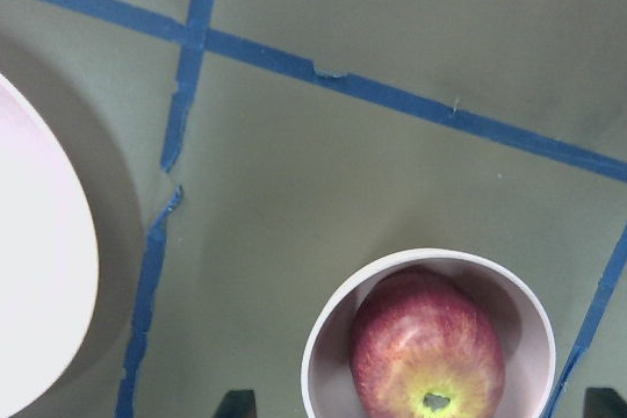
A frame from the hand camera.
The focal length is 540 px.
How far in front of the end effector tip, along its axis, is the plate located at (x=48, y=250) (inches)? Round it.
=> 4in.
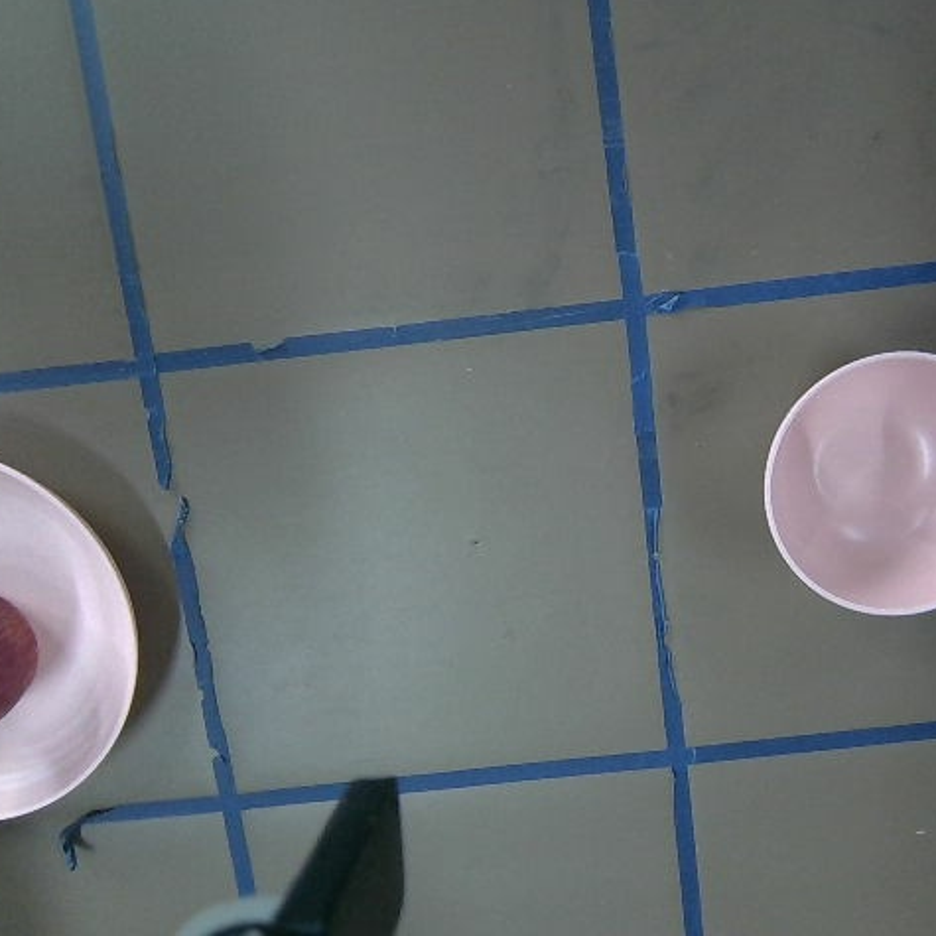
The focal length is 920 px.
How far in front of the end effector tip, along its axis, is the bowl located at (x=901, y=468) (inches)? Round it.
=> 12in.
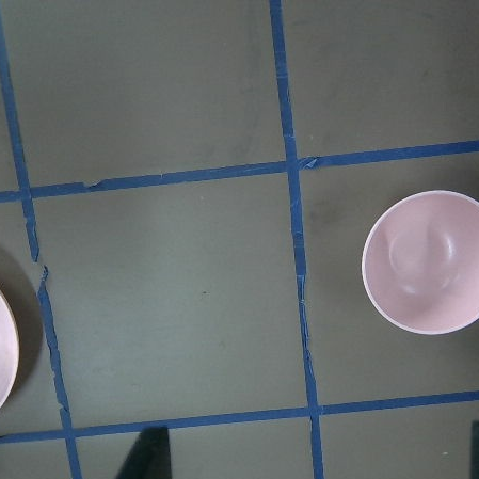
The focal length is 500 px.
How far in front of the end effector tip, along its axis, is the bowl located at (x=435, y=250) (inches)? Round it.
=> 12in.
